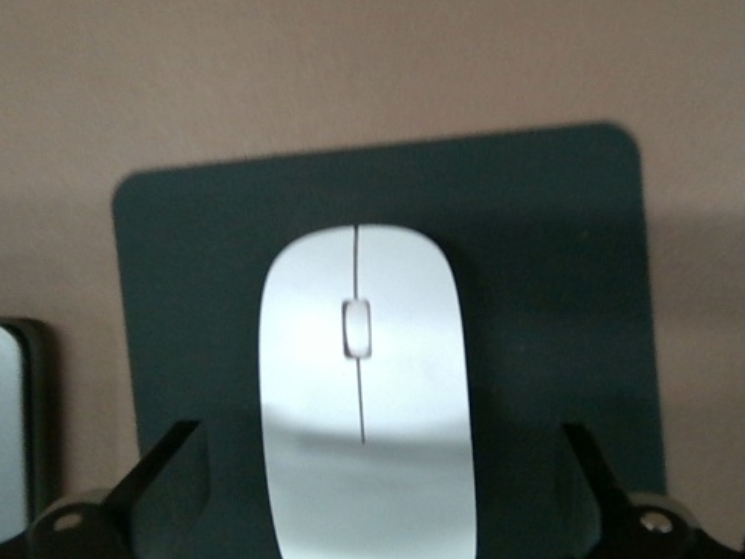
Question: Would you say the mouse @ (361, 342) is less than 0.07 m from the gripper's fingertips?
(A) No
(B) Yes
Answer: (B)

